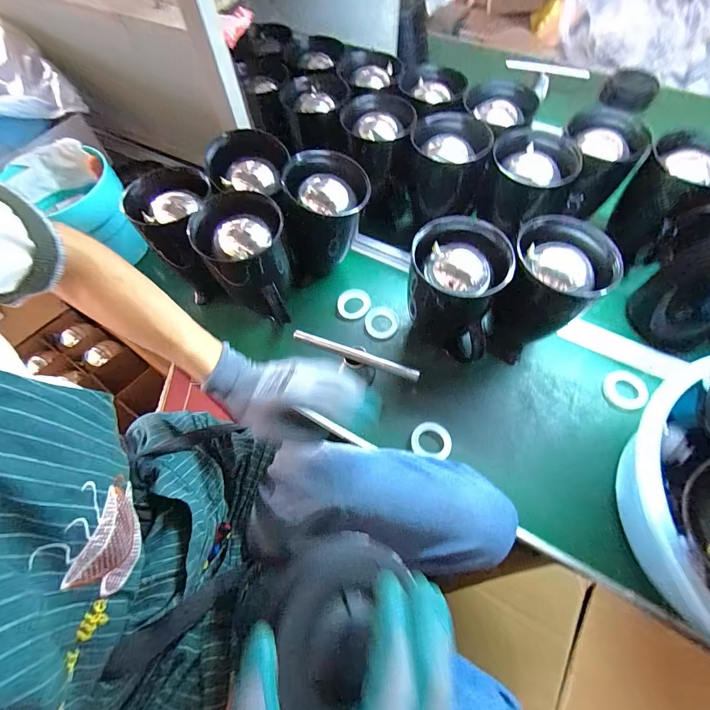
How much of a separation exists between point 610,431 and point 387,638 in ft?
1.564

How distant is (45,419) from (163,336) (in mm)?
176

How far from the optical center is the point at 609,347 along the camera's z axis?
589 millimetres

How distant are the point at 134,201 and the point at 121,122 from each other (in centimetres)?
47.2

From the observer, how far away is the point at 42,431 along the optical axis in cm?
20.4

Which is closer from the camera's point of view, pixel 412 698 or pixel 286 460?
pixel 412 698

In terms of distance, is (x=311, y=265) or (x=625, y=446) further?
(x=311, y=265)

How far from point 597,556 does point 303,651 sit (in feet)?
1.400

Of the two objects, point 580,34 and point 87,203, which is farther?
point 580,34

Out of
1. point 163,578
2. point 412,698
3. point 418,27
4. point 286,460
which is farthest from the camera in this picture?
point 418,27

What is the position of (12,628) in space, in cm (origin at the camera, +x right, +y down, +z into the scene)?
(-17.2, 13.7, 17.3)

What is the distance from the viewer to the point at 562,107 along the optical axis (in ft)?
3.147

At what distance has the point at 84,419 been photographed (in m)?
0.239

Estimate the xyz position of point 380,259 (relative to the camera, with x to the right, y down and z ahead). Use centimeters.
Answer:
(5.1, -19.1, 68.9)

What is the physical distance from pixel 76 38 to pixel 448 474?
1.096 metres

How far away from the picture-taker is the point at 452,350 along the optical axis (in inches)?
22.64

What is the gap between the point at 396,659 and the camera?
0.206 meters

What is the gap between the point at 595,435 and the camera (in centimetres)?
51.9

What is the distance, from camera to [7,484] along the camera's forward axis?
0.596 ft

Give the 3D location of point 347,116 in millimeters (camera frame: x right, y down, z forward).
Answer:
(-13, -446, 646)

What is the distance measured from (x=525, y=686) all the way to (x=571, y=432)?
0.320 metres

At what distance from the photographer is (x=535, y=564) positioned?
0.465 m

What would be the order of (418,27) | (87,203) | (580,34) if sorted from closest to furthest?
1. (87,203)
2. (418,27)
3. (580,34)
